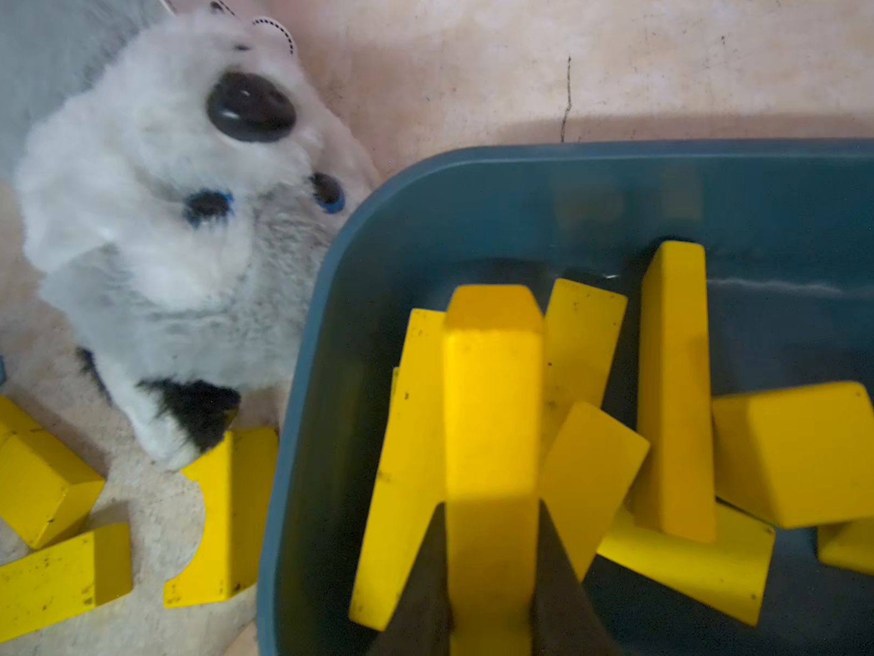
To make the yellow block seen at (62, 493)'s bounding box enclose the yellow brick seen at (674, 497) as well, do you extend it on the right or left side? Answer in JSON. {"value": "right"}
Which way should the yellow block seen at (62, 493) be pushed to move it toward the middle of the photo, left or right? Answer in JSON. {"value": "right"}
